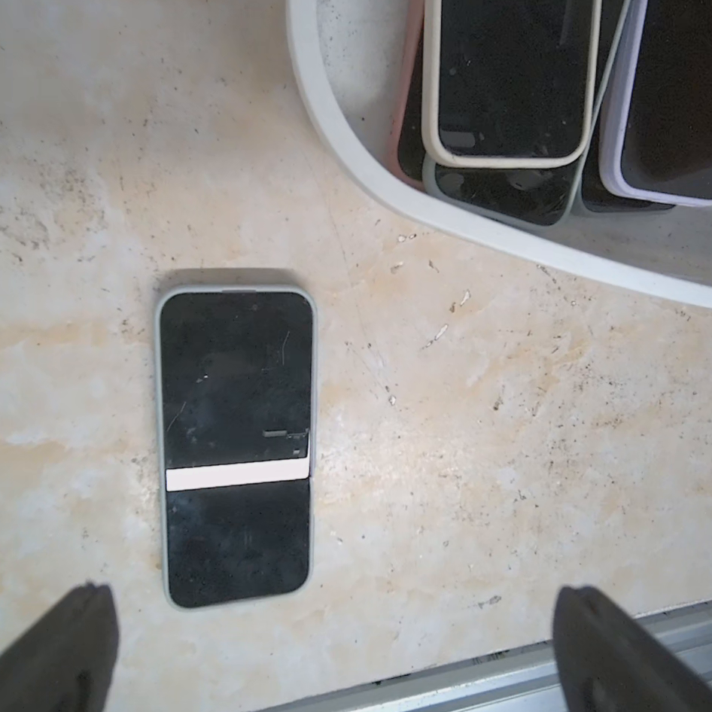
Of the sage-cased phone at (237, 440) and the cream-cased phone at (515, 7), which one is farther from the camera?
The sage-cased phone is the farther one.
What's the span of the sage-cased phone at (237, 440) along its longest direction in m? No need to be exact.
It's about 0.15 m long.
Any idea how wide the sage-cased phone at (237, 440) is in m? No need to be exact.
I'd put it at 0.07 m.
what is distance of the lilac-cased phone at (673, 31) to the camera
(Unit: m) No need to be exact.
0.22 m from the camera.
